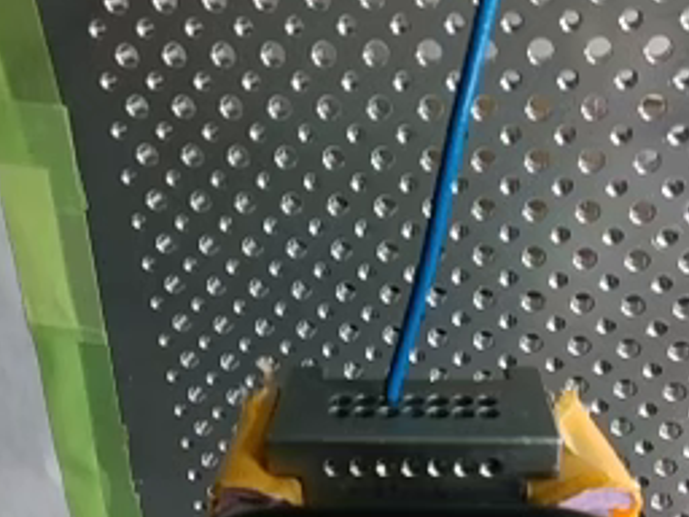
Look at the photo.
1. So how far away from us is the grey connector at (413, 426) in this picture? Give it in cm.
11.2 cm
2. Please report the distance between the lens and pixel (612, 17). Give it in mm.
279 mm
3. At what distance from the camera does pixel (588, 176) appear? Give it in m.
0.303 m
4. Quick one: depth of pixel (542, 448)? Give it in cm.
10.9 cm
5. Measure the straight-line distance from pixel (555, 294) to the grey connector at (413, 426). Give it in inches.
9.0 in
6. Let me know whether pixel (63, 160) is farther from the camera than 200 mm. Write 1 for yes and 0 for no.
1
